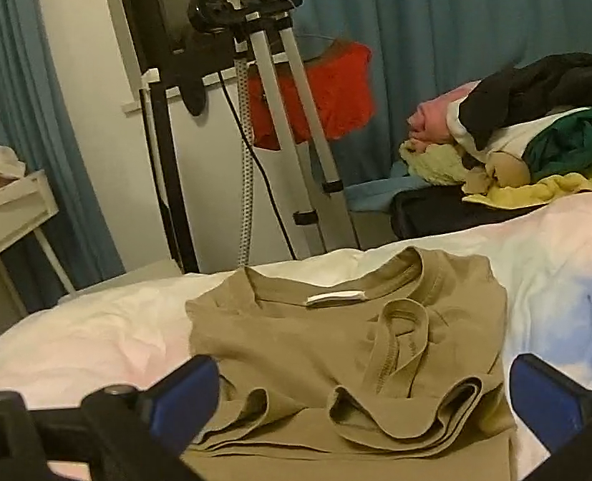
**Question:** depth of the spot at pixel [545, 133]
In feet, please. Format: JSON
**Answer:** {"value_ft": 3.2}

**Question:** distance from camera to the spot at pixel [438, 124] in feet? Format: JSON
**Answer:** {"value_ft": 4.0}

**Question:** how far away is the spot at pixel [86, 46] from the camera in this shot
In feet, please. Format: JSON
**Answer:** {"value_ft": 5.9}

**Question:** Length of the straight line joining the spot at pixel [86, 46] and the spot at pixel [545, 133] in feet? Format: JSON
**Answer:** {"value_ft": 5.3}

